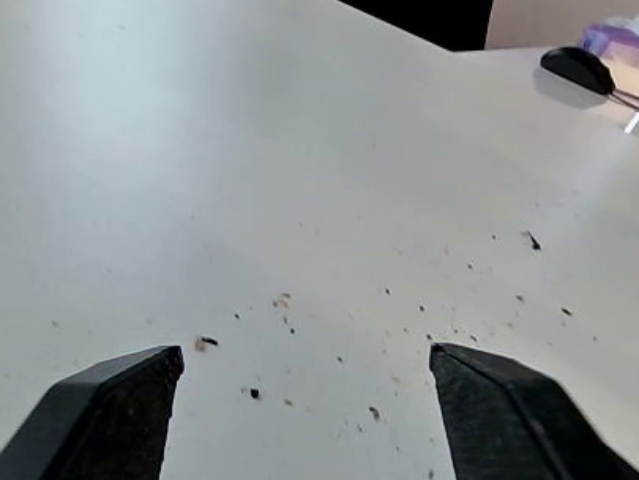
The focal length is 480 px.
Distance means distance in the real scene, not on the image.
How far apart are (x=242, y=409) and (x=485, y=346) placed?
9.5 centimetres

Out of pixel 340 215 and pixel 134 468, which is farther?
pixel 340 215

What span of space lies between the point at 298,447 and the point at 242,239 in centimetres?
8.9

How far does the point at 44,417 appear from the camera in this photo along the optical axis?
60 mm

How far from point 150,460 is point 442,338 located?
11.6 cm

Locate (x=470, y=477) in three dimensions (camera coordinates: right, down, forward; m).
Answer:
(0.026, 0.041, 0.078)

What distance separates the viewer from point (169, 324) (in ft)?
0.447

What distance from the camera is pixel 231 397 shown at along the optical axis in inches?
4.76

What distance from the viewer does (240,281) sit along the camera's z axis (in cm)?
16.1

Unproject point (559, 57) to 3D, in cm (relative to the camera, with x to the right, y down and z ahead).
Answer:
(31.3, -23.3, 70.3)

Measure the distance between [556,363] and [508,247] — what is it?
0.077 m

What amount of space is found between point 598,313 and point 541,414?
0.172 m

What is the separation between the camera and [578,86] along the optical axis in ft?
2.220

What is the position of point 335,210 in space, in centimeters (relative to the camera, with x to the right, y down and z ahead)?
(0.7, -1.2, 22.0)

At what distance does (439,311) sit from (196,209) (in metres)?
0.101

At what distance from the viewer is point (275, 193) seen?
0.713 ft

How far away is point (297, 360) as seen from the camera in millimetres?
139

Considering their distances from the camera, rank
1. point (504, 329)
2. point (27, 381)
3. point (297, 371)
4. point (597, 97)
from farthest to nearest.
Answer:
point (597, 97) → point (504, 329) → point (297, 371) → point (27, 381)

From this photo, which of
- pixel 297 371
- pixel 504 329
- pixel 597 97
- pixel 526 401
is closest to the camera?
pixel 526 401

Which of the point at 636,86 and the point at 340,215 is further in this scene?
the point at 636,86

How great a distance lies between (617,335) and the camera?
20.0 centimetres

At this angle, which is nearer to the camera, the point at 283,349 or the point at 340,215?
the point at 283,349

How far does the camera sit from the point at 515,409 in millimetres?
66
